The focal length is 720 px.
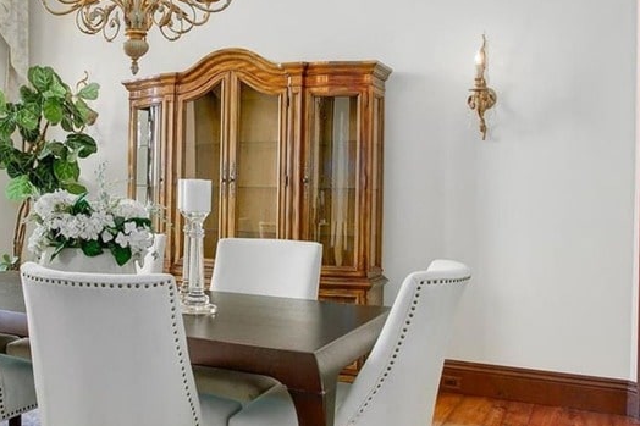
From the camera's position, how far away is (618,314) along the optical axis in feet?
12.6

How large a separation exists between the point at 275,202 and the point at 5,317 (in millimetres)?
1995

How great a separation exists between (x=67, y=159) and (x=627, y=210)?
9.42 feet

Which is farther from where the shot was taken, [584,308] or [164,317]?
[584,308]

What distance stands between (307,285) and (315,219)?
1.07 metres

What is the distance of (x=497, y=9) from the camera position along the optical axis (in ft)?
13.0

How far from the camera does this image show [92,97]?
152 inches

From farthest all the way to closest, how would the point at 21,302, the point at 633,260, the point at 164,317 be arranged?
the point at 633,260 → the point at 21,302 → the point at 164,317

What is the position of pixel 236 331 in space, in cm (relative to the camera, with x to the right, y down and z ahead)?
(-25, 34, 205)

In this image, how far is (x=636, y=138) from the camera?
12.3 feet

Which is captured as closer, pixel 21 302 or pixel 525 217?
pixel 21 302

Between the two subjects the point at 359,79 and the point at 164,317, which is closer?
the point at 164,317

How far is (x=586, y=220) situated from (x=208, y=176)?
196cm

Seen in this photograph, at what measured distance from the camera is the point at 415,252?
13.5 feet

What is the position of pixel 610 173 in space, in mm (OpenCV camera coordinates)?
(1364, -197, 3816)

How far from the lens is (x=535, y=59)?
3898mm

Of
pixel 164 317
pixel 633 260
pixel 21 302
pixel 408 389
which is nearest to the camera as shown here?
pixel 164 317

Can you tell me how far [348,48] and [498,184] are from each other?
3.68ft

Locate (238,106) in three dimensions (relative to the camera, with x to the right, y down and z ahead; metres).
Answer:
(-0.48, -0.61, 4.05)

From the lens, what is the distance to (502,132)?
3959 mm

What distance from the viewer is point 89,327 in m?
1.67

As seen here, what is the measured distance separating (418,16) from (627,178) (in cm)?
133

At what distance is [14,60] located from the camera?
15.9 ft
